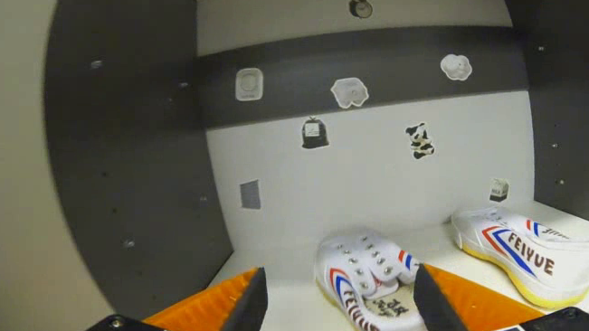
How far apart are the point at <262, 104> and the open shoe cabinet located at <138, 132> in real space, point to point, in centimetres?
distance from the point at <262, 104> to the open shoe cabinet located at <138, 132> is roughly 16.5 cm

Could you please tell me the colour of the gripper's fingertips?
The gripper's fingertips are orange and black.

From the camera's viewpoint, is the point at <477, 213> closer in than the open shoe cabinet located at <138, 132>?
no

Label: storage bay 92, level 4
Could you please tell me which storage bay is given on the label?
Storage bay 92

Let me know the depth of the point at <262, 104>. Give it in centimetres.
Looking through the camera, the point at <262, 104> is about 35.4 cm away.

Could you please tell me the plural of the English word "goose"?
Geese

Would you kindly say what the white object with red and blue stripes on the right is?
It is a shoe.

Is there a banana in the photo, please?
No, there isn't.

